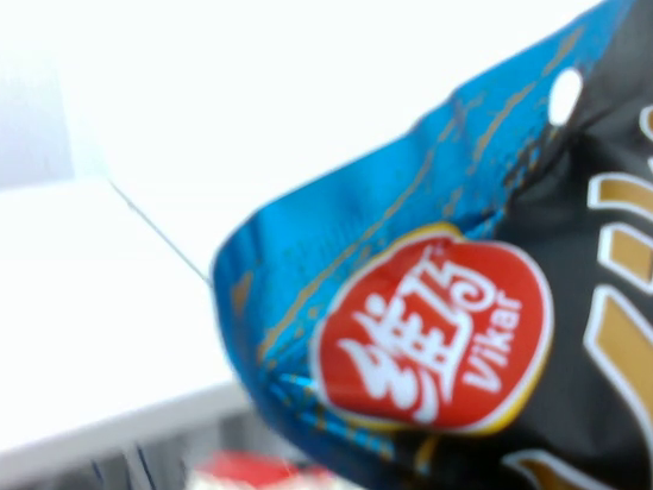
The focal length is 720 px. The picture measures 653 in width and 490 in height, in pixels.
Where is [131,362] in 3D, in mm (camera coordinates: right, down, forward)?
(-190, 114, 694)

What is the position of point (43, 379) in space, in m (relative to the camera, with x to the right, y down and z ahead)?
(-0.265, 0.126, 0.667)

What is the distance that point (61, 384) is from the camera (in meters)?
0.662

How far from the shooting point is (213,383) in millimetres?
673

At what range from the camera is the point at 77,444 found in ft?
2.029

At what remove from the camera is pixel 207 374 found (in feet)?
2.217

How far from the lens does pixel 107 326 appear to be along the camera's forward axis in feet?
2.463

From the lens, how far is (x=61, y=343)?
0.722m

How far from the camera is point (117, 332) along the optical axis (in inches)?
29.20

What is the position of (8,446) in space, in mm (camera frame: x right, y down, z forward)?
(-261, 166, 585)

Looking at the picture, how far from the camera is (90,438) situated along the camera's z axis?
624 millimetres

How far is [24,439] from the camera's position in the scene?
0.594 metres
